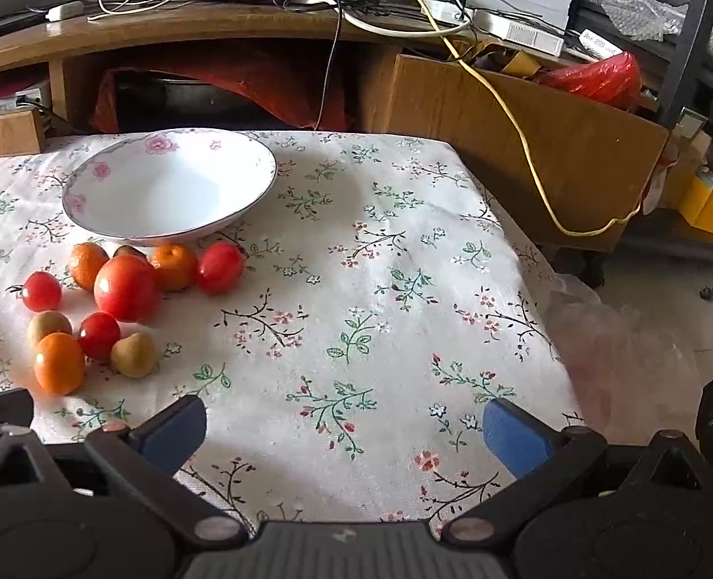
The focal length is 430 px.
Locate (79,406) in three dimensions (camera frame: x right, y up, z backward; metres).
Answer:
(-0.150, -0.063, -0.194)

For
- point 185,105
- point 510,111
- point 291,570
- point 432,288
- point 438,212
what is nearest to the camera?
point 291,570

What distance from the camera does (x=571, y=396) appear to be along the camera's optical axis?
23.8 cm

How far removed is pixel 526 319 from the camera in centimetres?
27.9

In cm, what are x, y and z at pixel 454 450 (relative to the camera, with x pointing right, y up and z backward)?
(5.0, -8.1, -20.5)

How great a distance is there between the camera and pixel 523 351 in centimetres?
26.3

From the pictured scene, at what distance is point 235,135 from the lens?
38.3 cm

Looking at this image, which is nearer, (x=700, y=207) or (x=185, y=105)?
(x=185, y=105)

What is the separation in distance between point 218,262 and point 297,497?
154mm

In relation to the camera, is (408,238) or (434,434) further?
(408,238)

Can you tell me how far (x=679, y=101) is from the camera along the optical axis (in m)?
0.522

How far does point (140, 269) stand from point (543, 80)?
0.499 meters

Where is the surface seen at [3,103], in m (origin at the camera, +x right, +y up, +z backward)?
(-0.448, 0.244, -0.376)

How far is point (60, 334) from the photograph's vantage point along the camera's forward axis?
0.197 meters

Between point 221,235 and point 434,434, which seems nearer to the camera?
point 434,434

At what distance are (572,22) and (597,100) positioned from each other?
44.0 centimetres

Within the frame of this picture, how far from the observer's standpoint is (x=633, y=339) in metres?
0.563

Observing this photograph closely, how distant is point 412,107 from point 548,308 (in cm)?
35.5

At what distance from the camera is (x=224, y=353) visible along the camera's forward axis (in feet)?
0.803

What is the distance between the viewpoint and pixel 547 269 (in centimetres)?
58.8

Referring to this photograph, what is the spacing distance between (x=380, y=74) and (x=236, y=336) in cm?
42.8

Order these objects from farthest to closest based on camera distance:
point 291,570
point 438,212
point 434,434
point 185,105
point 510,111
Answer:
1. point 185,105
2. point 510,111
3. point 438,212
4. point 434,434
5. point 291,570

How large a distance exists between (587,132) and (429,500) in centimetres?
52.0
